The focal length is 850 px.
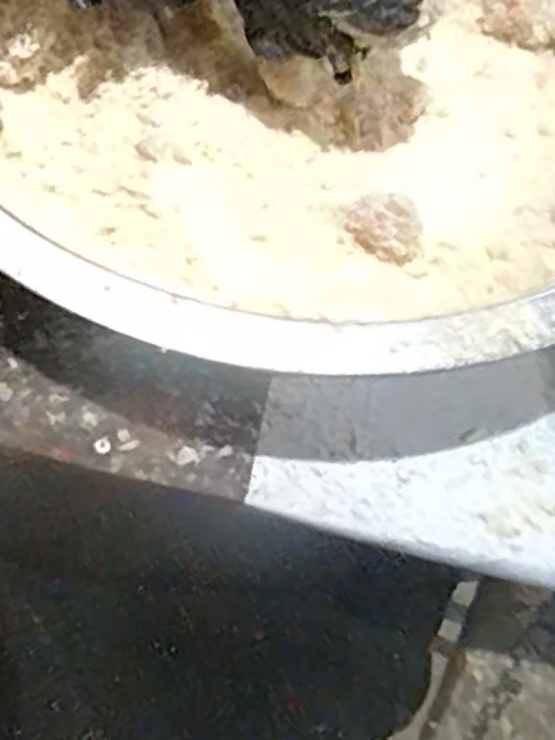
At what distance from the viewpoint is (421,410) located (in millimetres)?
351

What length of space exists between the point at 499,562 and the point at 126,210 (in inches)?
7.63

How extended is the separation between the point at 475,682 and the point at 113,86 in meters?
0.35

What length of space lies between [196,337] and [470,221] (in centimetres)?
12.6

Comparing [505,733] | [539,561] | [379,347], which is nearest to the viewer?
[379,347]

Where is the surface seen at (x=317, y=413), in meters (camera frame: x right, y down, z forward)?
(0.015, 0.017, 0.344)

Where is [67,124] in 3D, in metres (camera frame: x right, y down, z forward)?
(-0.081, -0.094, 0.320)

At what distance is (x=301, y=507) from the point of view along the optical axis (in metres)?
0.33

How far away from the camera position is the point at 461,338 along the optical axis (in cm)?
27.7

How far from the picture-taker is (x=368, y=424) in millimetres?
346

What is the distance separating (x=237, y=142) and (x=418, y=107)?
83 mm

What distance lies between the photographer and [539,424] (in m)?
0.36

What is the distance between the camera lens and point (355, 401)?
1.140ft

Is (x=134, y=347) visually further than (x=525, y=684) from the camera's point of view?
No

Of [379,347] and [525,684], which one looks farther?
[525,684]

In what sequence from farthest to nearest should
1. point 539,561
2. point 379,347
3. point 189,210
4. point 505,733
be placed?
point 505,733, point 539,561, point 189,210, point 379,347

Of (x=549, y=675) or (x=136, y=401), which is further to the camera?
(x=549, y=675)

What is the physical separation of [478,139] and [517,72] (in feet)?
0.15

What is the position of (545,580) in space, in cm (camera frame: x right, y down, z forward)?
(10.1, 8.1, 34.1)

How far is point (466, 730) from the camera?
464 millimetres

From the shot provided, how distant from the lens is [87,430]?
1.082 feet

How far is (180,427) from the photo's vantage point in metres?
0.33

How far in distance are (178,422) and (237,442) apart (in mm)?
25
